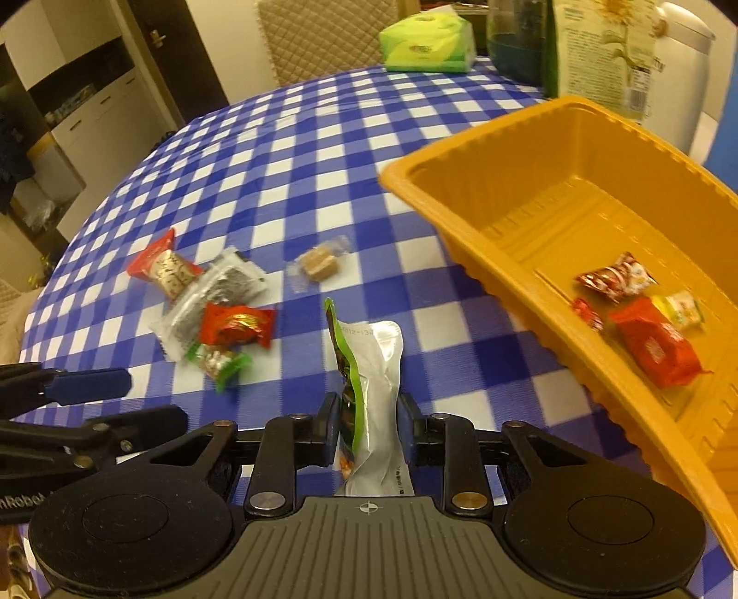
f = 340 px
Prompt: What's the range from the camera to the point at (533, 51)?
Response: around 32.3 cm

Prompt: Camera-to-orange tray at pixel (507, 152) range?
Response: around 20.3 cm

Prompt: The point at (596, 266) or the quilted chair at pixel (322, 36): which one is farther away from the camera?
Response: the quilted chair at pixel (322, 36)

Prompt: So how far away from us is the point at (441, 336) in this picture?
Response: around 19.2 cm

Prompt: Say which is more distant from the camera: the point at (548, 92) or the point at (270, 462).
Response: the point at (548, 92)

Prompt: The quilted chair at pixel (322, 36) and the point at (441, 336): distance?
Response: around 109.0 cm

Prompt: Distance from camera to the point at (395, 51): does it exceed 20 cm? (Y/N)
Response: Y

